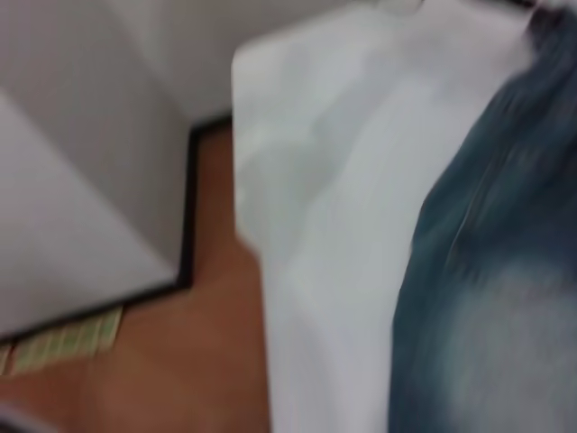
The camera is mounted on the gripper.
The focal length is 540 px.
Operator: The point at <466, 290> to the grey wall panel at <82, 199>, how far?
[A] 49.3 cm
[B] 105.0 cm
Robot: [B]
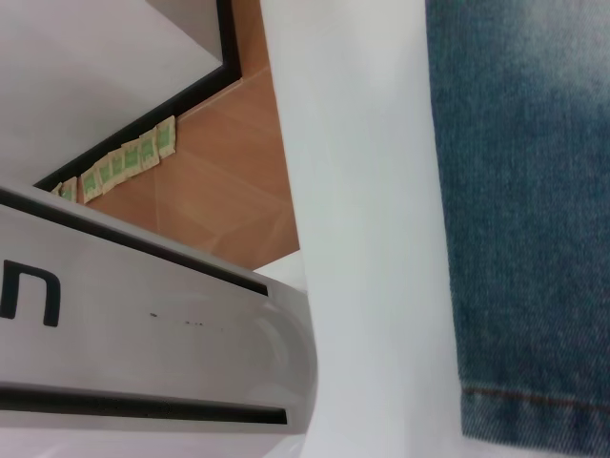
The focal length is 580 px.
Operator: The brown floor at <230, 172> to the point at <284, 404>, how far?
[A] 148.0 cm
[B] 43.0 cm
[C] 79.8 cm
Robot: [C]
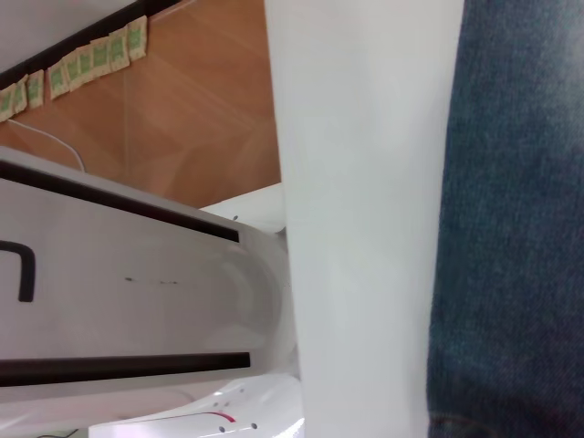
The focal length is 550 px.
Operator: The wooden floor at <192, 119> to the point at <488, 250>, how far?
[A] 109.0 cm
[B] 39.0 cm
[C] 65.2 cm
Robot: [A]
